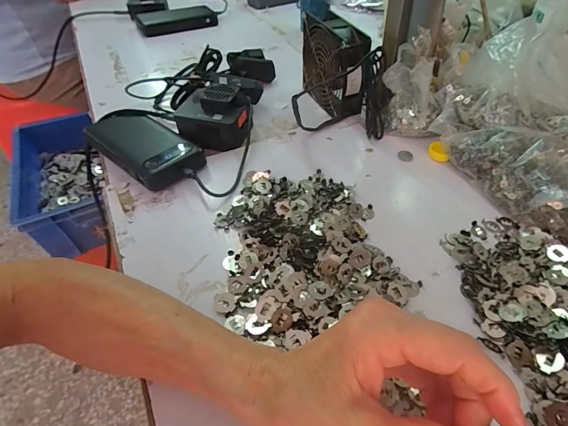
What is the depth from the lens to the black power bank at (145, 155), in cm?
39.9
